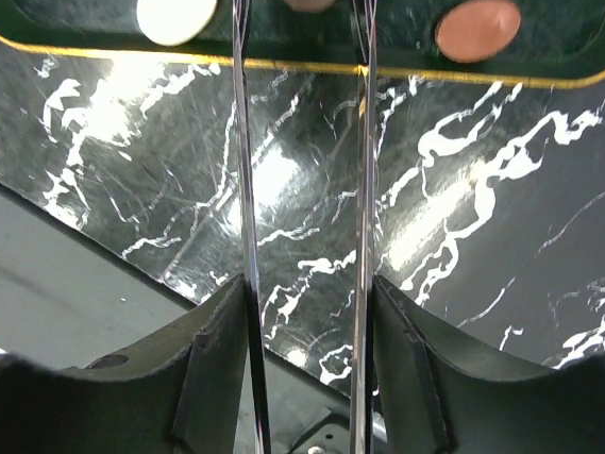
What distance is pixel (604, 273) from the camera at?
0.256 m
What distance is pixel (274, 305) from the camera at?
0.284 m
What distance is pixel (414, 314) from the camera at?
0.103 m
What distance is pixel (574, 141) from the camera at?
0.224 m
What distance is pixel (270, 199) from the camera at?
0.251 m
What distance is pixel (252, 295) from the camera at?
0.140 m
